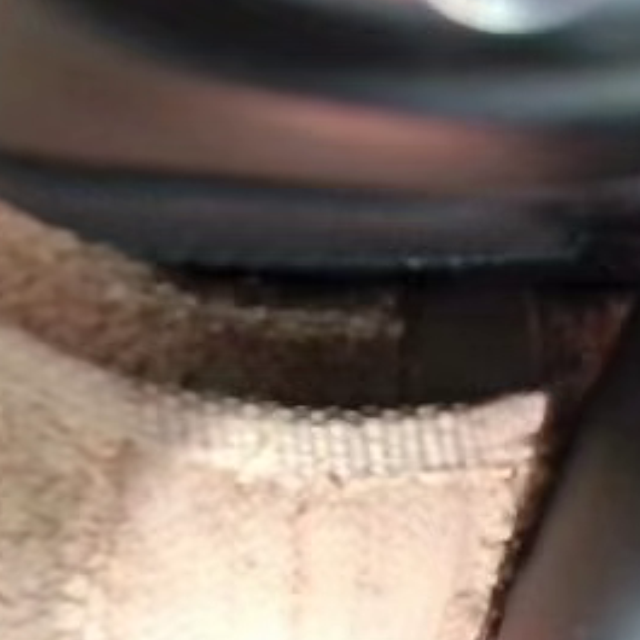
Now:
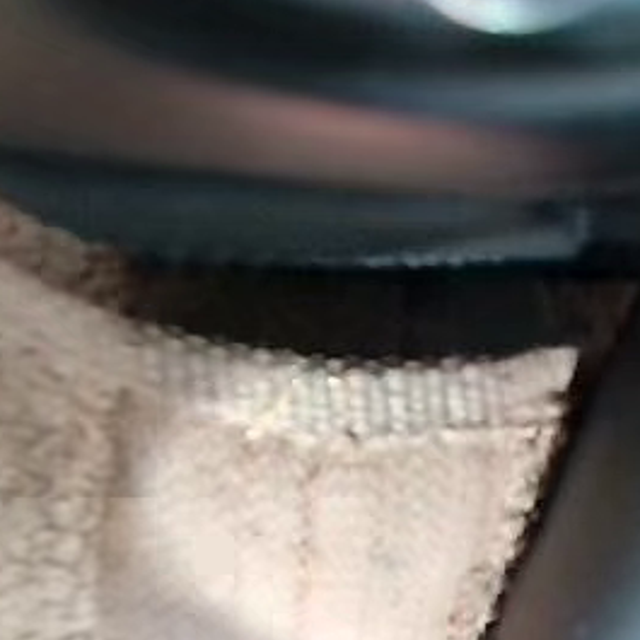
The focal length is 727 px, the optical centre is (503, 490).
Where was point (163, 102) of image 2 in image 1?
on the gripper
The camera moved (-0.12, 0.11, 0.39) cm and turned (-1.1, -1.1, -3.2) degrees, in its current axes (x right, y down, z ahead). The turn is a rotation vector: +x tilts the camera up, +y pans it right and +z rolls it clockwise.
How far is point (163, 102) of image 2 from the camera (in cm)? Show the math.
Same point in image 1: it moves with the camera, so can't triangulate
Estimated depth ≈ 5.1 cm
